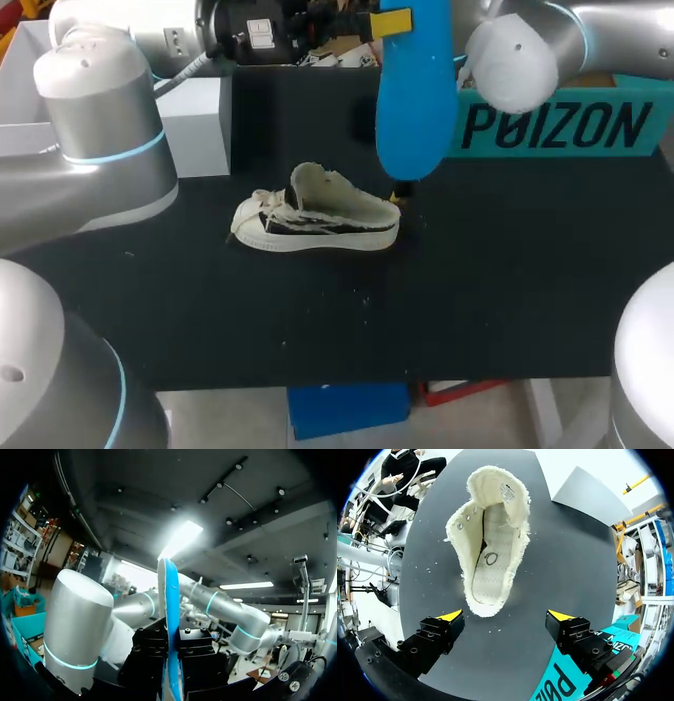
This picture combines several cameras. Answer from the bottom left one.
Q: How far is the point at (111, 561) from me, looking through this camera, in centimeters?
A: 431.0 centimeters
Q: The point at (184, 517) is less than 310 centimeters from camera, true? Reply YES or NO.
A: YES
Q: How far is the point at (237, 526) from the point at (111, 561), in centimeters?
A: 453.4 centimeters
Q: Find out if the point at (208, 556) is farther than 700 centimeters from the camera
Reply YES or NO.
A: NO
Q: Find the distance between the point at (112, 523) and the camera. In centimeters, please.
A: 291.5 centimeters
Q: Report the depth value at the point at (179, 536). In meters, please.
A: 1.797 meters
